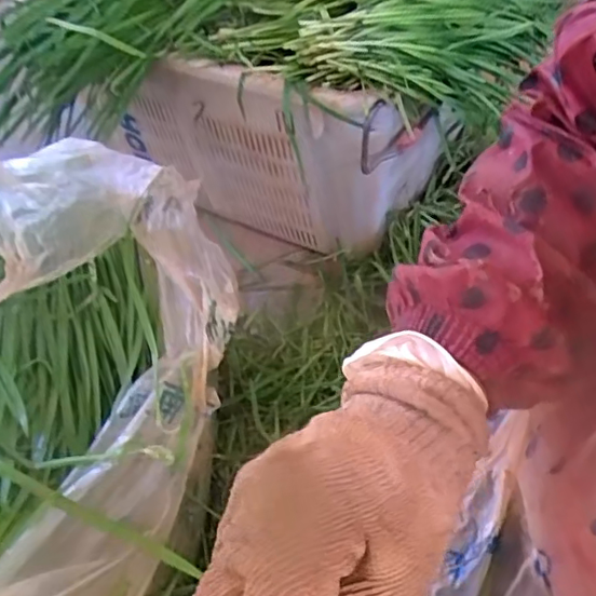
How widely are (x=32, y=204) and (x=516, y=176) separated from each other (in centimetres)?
43.5

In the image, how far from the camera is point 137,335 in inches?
22.27

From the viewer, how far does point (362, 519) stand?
0.204 m

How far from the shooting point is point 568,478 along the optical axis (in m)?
0.277

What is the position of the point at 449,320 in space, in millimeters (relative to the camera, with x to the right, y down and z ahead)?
(64, 9, 258)

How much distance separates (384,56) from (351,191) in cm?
20.8

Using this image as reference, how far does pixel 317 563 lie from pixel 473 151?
96.7cm

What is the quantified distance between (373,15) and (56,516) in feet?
2.026

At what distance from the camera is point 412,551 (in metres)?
0.213

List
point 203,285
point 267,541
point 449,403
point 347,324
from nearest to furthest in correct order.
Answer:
point 267,541, point 449,403, point 203,285, point 347,324

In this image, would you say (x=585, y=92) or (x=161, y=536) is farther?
(x=161, y=536)

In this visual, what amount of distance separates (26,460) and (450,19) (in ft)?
2.152

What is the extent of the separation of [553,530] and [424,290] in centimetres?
12.7

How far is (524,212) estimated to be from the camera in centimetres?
27.4

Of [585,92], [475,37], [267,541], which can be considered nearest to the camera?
[267,541]

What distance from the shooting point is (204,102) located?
0.876 metres

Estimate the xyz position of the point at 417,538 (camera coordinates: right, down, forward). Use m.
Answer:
(0.042, 0.084, 0.214)

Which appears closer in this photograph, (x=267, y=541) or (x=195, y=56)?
(x=267, y=541)

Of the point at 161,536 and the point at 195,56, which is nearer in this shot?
the point at 161,536

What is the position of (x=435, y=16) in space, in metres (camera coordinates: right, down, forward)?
(0.164, -0.333, 0.742)

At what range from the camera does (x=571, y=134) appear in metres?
0.283

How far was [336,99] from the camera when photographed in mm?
734

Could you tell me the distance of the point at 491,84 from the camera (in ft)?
2.675
